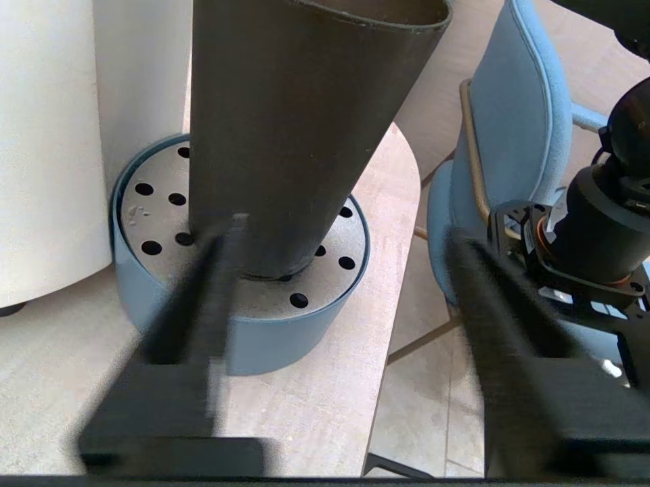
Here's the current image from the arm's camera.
cup pixel = (289, 122)
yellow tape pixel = yellow tape not visible
pixel of the blue chair = (512, 136)
direct distance the surface at (255, 332)–the surface at (591, 72) (centimeters) = 110.8
closer one (the surface at (229, 58), the surface at (575, 268)) = surface at (229, 58)
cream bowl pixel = not in view
